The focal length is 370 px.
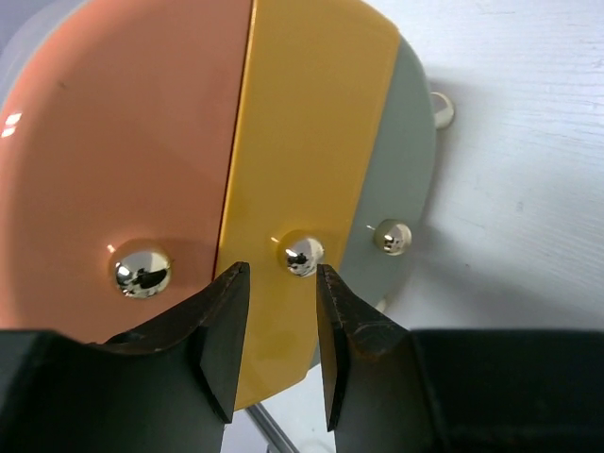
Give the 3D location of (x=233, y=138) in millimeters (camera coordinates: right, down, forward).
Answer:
(-24, -36, 144)

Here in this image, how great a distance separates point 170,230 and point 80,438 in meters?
0.105

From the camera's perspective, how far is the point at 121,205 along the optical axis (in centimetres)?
12.9

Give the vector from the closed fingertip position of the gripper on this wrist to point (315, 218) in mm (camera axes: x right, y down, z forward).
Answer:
(16, -22, 35)

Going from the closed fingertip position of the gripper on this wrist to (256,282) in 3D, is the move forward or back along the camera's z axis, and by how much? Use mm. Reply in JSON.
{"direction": "forward", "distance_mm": 29}

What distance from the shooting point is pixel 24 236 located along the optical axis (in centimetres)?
11.5

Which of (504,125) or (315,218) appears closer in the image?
(315,218)

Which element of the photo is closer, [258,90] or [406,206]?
[258,90]

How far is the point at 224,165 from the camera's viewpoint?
14.6cm

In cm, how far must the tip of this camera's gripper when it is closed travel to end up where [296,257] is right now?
2.4

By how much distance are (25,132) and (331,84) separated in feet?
0.372

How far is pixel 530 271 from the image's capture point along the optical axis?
0.736 ft

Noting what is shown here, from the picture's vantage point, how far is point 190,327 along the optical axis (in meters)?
0.083

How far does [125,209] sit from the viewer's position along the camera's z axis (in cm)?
13.0

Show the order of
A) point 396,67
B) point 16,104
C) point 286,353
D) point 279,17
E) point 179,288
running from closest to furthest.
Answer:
point 16,104
point 279,17
point 179,288
point 396,67
point 286,353

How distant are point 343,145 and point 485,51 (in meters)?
0.135

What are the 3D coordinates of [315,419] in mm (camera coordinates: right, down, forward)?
(22, 204, 396)

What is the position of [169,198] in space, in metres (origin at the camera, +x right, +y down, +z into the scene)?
(-0.047, -0.012, 0.138)

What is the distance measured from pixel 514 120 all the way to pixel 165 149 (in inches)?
8.13

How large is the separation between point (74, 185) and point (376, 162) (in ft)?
0.464

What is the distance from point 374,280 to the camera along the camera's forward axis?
249 mm

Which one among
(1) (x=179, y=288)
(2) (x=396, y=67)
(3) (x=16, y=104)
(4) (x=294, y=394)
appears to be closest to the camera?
(3) (x=16, y=104)

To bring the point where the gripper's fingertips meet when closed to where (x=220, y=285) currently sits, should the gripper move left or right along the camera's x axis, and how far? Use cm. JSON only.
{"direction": "left", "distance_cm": 1.8}

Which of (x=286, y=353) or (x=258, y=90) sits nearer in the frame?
(x=258, y=90)

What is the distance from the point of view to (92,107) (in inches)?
4.46

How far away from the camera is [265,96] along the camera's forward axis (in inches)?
5.65

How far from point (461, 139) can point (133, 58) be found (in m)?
0.213
